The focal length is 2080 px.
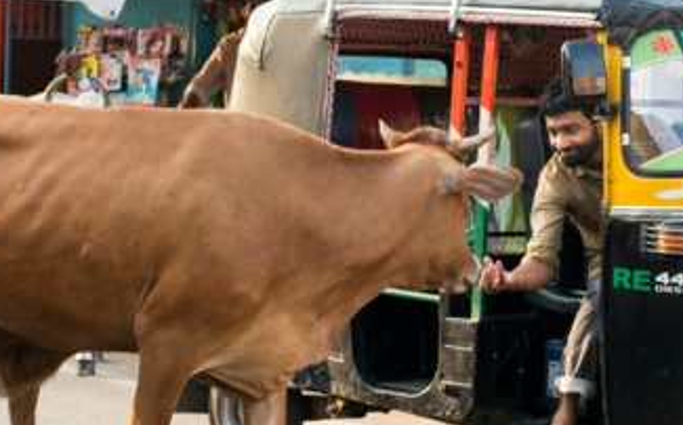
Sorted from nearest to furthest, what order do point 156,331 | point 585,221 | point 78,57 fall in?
point 156,331
point 585,221
point 78,57

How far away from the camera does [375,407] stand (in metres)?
9.23

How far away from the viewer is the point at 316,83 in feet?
30.8

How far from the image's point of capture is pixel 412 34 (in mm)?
10020

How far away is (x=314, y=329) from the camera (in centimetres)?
732

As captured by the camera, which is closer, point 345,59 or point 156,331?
point 156,331

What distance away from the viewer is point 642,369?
8142 mm

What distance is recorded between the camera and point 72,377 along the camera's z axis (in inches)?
492

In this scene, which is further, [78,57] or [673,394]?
[78,57]

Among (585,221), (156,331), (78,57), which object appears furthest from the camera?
(78,57)

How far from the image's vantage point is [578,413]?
28.0ft

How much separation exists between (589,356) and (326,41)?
1.96 m

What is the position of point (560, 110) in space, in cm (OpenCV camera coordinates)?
(88, -41, 843)

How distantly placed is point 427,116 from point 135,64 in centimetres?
623

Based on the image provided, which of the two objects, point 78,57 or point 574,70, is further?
point 78,57

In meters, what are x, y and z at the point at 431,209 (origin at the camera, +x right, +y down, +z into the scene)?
(0.32, -0.01, 7.48)

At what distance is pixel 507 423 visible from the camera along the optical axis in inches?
353

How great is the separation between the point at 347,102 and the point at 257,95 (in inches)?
26.8

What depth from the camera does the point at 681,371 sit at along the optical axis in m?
8.12

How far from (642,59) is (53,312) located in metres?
2.56

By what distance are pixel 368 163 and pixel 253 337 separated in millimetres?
785

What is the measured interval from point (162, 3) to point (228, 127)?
32.4 feet

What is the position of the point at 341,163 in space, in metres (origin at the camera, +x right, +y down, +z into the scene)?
(0.00, -0.18, 7.46)
